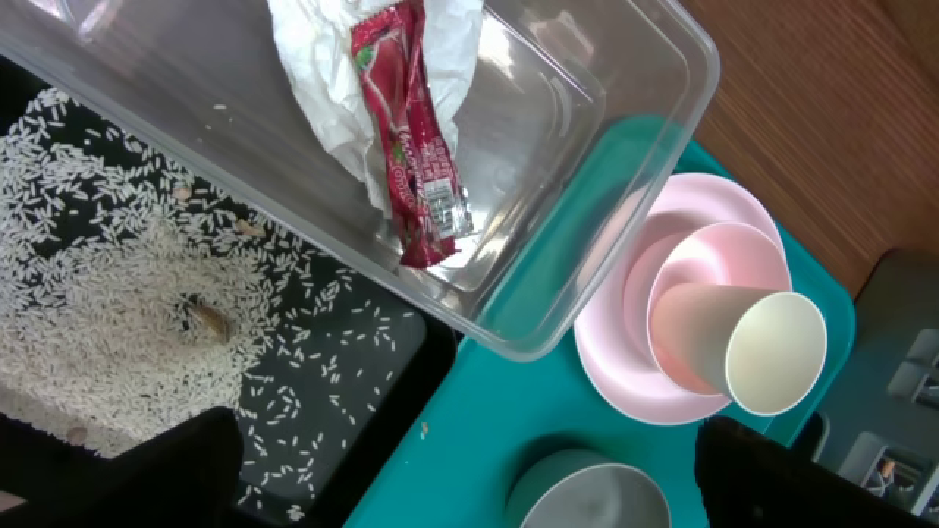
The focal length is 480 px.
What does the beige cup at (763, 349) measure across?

Maybe 65 millimeters.

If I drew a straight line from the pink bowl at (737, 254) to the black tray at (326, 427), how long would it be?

Close to 318 millimeters.

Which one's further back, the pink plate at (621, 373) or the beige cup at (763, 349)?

The pink plate is the farther one.

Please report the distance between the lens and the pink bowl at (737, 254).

Depth: 356 millimeters.

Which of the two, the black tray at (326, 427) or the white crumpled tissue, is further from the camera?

The black tray is deeper.

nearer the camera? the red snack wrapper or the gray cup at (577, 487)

The red snack wrapper sits closer.

